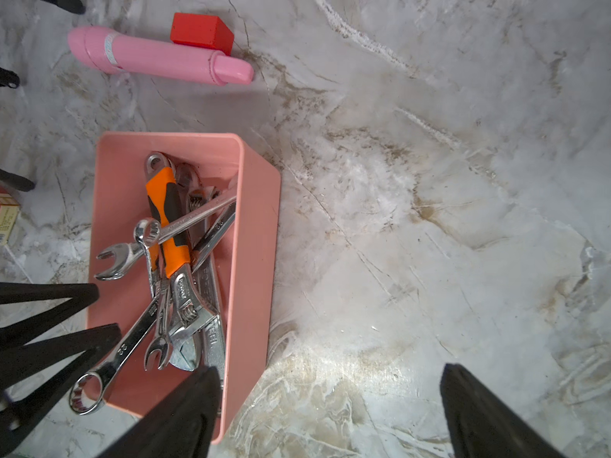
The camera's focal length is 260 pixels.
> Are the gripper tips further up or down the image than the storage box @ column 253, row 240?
down
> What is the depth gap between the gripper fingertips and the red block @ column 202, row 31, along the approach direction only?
268 mm
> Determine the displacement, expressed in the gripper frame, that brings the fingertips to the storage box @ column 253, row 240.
left 72 mm, down 24 mm, forward 141 mm
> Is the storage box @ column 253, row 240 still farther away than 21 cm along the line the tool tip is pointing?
nope
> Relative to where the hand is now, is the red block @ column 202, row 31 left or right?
left
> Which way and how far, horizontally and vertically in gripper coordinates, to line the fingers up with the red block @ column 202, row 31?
left 139 mm, up 141 mm
